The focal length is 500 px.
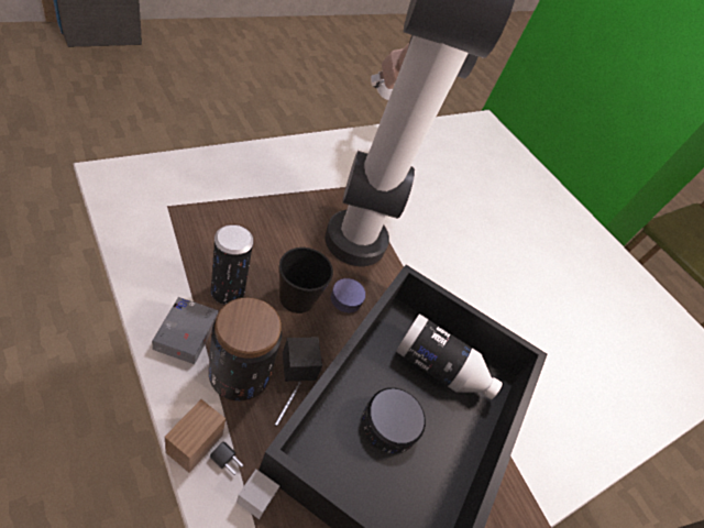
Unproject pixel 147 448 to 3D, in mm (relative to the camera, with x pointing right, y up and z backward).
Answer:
(-580, -524, -1414)

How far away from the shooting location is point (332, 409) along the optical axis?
716 millimetres

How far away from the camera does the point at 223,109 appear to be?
2.457 metres

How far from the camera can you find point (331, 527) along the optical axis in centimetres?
62.0

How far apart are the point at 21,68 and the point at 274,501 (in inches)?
97.47

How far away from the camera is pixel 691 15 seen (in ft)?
4.112

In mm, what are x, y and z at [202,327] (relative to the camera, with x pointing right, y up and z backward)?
(-214, -91, -716)

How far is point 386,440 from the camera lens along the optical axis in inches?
26.50

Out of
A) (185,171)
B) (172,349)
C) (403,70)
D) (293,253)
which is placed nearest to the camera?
(403,70)

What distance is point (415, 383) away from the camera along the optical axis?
0.778m

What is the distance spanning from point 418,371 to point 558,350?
281 millimetres

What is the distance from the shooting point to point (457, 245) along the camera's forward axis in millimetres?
1001

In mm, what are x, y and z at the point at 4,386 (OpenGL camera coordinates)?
(-995, -352, -1415)

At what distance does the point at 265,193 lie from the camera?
95.7cm

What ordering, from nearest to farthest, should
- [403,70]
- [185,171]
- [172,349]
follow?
1. [403,70]
2. [172,349]
3. [185,171]

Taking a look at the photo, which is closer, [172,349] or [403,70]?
[403,70]

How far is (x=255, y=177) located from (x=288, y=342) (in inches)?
15.55

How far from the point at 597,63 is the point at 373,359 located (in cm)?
120.9

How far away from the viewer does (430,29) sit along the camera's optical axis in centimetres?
53.6

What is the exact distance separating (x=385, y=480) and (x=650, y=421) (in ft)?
1.600

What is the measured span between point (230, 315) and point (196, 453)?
16.7 cm

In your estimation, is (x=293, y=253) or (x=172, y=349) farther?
(x=293, y=253)

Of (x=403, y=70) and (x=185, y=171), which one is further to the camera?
(x=185, y=171)
